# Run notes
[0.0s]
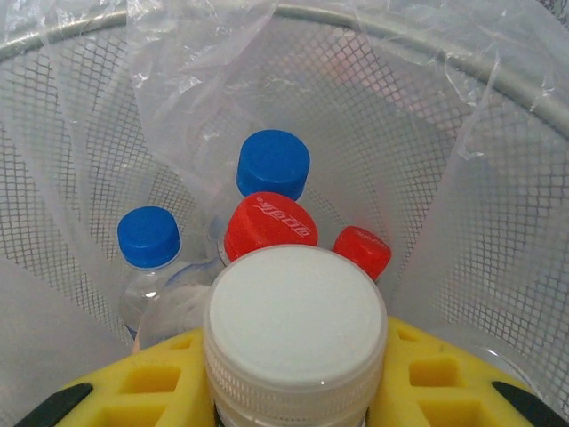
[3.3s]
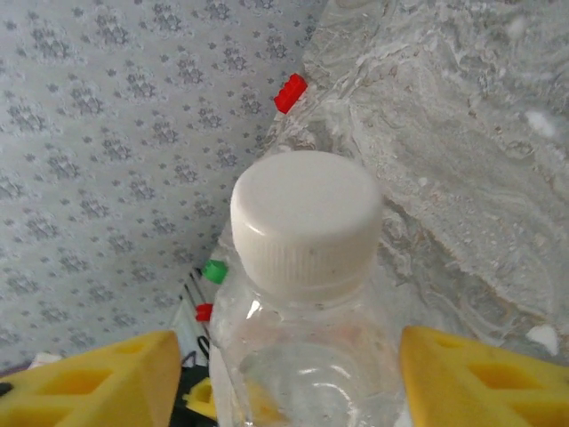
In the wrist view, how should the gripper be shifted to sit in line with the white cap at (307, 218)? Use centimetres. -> 0.4 centimeters right; 3.8 centimeters up
